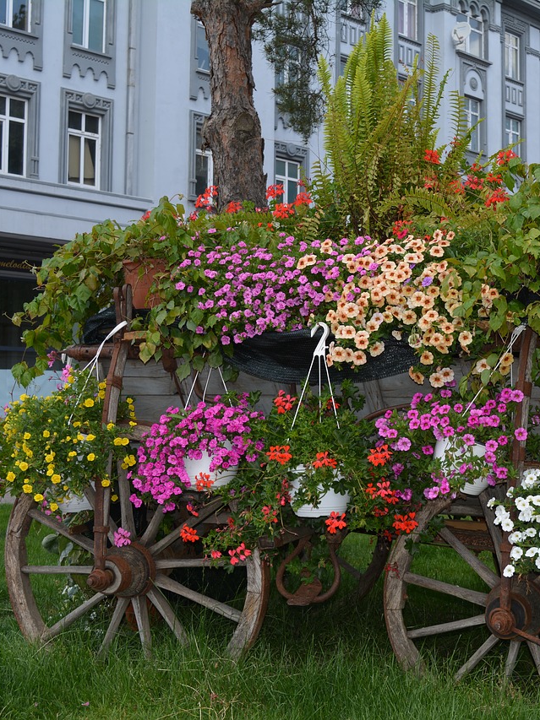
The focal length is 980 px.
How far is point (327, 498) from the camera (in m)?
3.50
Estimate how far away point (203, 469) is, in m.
3.65
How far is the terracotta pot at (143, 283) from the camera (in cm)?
392.6
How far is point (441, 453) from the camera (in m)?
3.38
